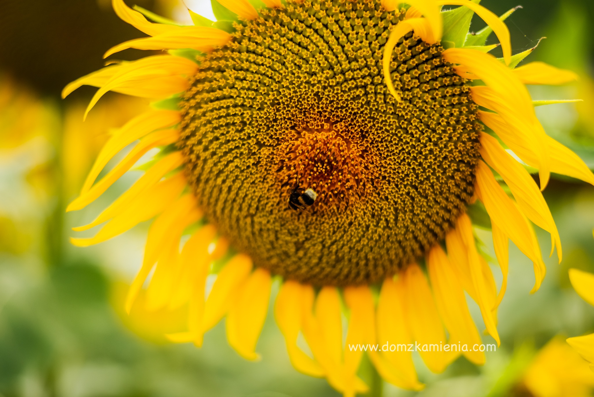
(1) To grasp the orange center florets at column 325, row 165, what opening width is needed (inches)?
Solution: Somewhere near 1.8 inches.
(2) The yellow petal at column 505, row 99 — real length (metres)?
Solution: Best guess, 0.075 metres.
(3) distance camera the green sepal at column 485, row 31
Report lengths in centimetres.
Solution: Looks like 37.2 centimetres.
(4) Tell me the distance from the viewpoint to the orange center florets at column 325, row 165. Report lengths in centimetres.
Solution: Maybe 40.0 centimetres.
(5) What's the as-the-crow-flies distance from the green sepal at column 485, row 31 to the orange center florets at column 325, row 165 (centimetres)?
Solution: ~10.9 centimetres
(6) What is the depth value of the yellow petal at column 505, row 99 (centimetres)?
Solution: It's roughly 35.8 centimetres from the lens.
